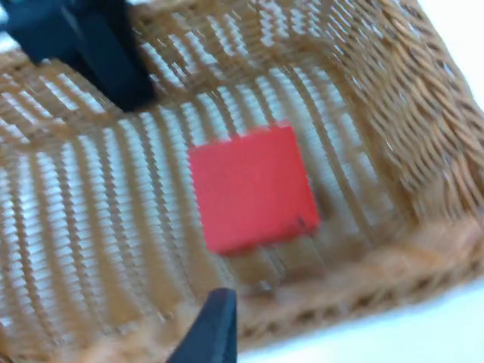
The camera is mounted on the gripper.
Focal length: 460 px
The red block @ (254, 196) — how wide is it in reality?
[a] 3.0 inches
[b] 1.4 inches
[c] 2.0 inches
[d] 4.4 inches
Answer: [c] 2.0 inches
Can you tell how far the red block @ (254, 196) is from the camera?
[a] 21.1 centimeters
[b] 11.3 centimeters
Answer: [a] 21.1 centimeters
